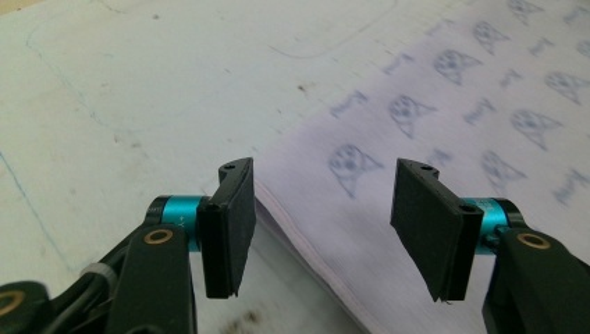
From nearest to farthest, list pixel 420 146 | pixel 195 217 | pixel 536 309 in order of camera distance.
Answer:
1. pixel 536 309
2. pixel 195 217
3. pixel 420 146

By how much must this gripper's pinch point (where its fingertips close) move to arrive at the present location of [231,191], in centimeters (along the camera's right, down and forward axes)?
(-2.7, -0.1, -3.2)

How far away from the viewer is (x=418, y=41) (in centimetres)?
24.6

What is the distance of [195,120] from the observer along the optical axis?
195mm

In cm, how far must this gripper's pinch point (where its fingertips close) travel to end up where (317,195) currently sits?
4.9

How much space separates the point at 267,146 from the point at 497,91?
0.558 feet

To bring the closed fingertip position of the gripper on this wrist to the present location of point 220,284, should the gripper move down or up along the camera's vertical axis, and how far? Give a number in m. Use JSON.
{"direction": "down", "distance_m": 0.022}

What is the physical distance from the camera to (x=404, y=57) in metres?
0.234

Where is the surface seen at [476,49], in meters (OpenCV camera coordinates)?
(0.146, -0.095, 0.241)

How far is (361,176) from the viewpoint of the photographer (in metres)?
0.171

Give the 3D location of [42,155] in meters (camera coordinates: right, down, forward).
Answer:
(-0.150, -0.007, 0.178)

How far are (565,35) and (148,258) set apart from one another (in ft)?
1.146

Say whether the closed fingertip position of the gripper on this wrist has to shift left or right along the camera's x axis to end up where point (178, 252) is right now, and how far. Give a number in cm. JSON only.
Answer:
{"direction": "left", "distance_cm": 3.4}

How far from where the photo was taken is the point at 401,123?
19.6 centimetres

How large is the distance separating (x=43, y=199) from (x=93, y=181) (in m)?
0.026

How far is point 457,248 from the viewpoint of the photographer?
0.241 feet

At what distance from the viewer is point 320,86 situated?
8.42 inches

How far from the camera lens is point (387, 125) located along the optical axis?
0.195 m

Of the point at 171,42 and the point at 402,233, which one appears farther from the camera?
the point at 171,42

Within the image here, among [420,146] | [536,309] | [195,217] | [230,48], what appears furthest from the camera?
[230,48]

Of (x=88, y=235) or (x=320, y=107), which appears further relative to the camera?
(x=320, y=107)

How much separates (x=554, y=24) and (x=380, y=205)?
0.254 metres

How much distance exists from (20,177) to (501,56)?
0.339 m

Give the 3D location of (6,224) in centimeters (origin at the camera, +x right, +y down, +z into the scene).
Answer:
(-14.8, 2.9, 15.4)

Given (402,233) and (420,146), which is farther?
(420,146)

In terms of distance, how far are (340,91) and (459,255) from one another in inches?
6.20

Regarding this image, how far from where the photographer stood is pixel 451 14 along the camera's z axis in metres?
0.267
